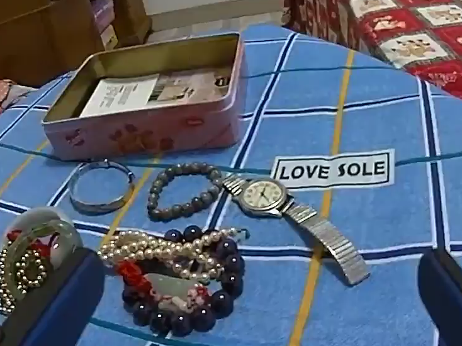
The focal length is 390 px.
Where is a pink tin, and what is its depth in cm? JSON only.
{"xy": [200, 125], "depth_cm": 33.7}
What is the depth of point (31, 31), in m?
1.14
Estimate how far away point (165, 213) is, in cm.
28.5
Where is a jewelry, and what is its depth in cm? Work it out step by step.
Position in the image: (197, 168)
Endpoints: (147, 200), (222, 178)
Apparent size = √((222 − 147)² + (200 − 178)²) = 78 px
Actual size ≈ 6.3 cm
Distance = focal length × actual size ÷ apparent size = 390 × 6.3 ÷ 78 = 31.5 cm
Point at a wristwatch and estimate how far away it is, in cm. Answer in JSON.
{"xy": [263, 196], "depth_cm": 28.8}
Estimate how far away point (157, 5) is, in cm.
230.5
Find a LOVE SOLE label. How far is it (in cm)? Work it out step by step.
Position in the image: (350, 170)
Endpoints: (272, 175), (394, 167)
Apparent size = √((394 − 272)² + (175 − 167)²) = 122 px
Actual size ≈ 9.6 cm
Distance = focal length × actual size ÷ apparent size = 390 × 9.6 ÷ 122 = 30.7 cm
